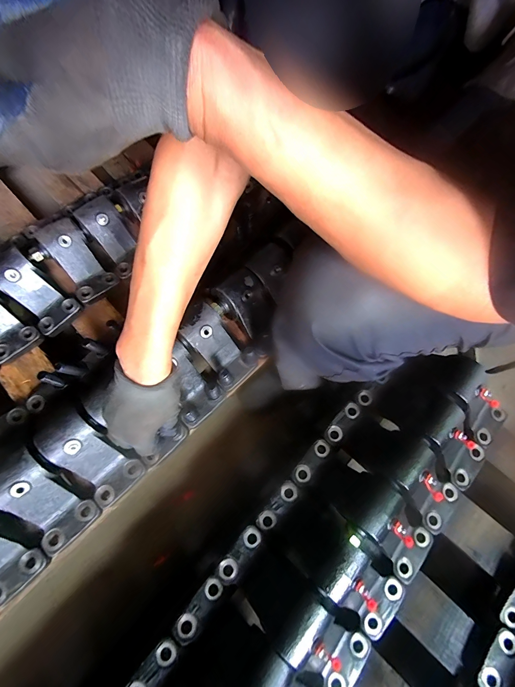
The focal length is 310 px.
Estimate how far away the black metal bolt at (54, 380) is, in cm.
49.1
